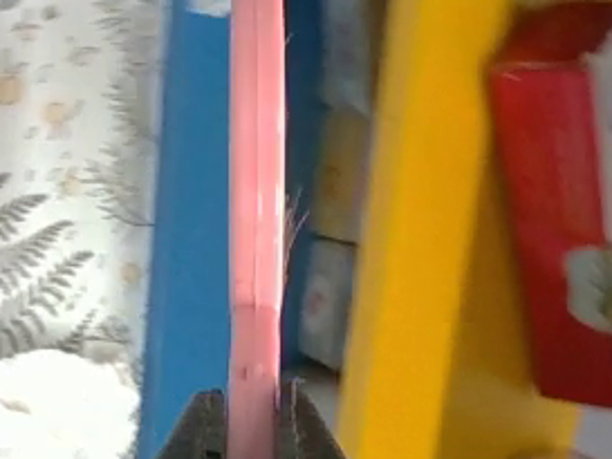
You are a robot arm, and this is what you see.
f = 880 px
### Straight-line distance, the point at (x=341, y=12) to the point at (x=487, y=236) (cm)?
12.8 centimetres

### The point at (x=487, y=236) — depth (cm)?
38.2 centimetres

### How far back from the lens is the point at (x=32, y=392) (cm)?
38.1 centimetres

### i need the depth for the point at (x=350, y=106)
[cm]
43.8 centimetres

### Depth of the point at (x=115, y=66) from the viewer (cm)?
39.8 centimetres

### Would the point at (x=557, y=207) be more than 22 centimetres from the camera in this shot? Answer yes or no.
yes

